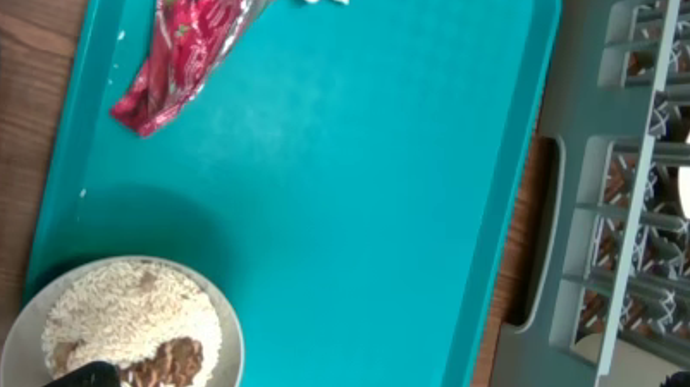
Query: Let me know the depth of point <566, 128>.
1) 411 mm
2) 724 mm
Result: 1
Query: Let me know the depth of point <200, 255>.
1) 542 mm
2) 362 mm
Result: 2
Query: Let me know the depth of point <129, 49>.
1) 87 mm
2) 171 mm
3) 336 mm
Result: 3
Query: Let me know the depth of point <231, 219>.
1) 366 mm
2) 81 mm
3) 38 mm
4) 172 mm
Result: 1
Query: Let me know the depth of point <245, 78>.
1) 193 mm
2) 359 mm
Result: 2
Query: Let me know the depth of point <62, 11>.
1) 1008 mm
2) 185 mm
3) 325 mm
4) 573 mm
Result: 3
